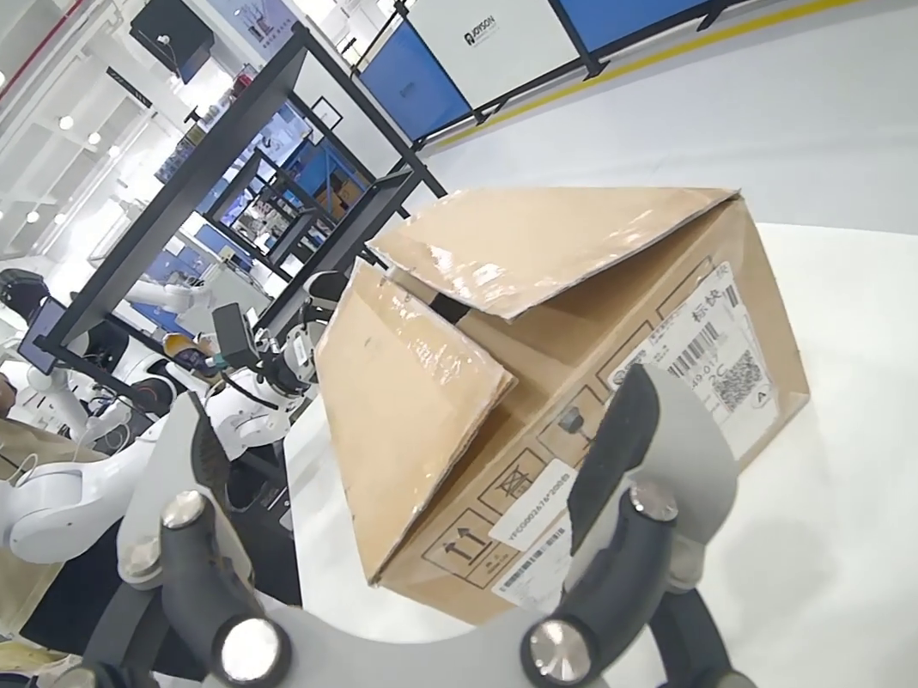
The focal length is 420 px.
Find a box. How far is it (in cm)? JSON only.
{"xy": [455, 500], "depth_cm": 18.5}
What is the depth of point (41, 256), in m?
4.408
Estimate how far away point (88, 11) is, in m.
3.386
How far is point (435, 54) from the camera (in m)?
3.189
